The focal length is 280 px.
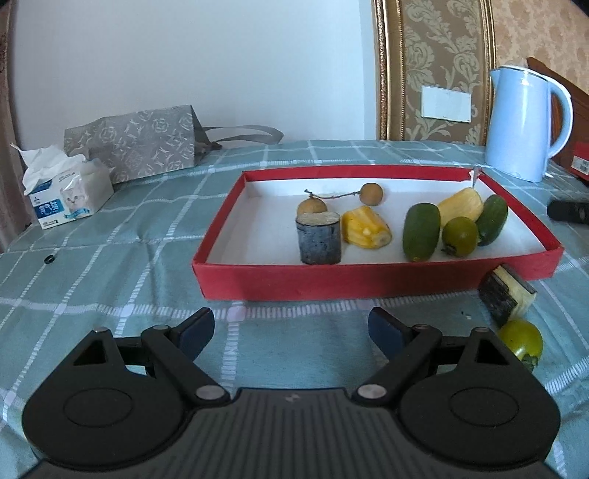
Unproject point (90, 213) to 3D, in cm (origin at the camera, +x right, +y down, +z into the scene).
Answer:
(-31.4, -5.0, 34.4)

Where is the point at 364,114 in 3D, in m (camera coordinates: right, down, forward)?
(0.204, -0.372, 0.700)

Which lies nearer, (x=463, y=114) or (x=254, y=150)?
(x=254, y=150)

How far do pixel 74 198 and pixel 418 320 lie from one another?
1.515ft

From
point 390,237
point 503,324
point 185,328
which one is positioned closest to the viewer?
point 185,328

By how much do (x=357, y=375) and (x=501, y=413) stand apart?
10.4 cm

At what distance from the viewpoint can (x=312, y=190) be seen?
331 millimetres

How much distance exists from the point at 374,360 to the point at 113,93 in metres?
0.900

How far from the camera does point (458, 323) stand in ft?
0.521

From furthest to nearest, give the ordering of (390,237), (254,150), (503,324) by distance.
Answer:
(254,150) > (390,237) > (503,324)

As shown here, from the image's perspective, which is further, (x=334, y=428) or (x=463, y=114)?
(x=463, y=114)

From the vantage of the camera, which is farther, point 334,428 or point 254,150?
point 254,150

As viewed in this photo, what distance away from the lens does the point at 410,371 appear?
0.068 meters

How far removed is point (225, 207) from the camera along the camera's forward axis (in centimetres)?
25.5

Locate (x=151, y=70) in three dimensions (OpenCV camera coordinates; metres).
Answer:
(-0.397, -0.493, 0.585)

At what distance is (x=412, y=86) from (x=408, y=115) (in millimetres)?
85

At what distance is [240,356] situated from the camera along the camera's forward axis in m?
0.155

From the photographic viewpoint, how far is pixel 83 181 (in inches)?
12.54

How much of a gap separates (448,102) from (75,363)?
85.3cm

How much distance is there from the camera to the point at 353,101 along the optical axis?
686mm

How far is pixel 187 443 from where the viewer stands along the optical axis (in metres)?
0.041

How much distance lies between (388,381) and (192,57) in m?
0.811

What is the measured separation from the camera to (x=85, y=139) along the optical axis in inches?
15.18
